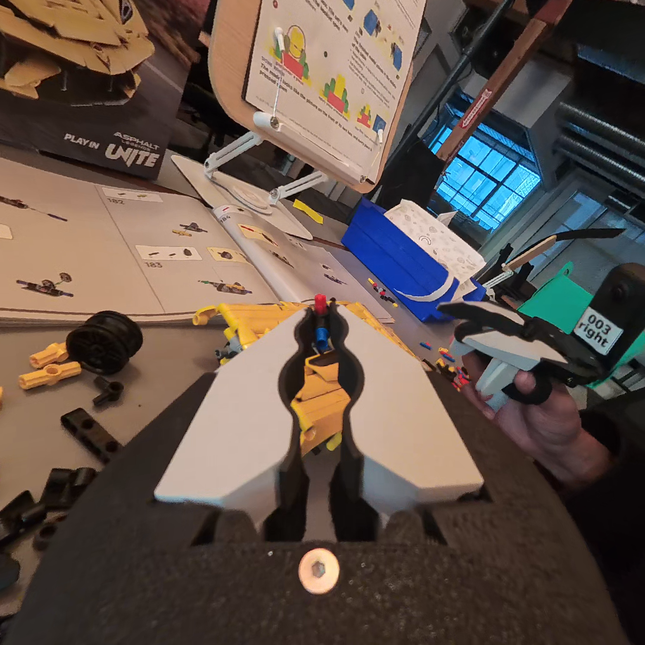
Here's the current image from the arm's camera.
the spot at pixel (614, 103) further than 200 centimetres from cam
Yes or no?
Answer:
yes
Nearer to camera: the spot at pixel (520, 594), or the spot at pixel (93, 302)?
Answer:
spot at pixel (520, 594)
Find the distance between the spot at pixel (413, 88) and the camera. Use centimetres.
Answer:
492.6
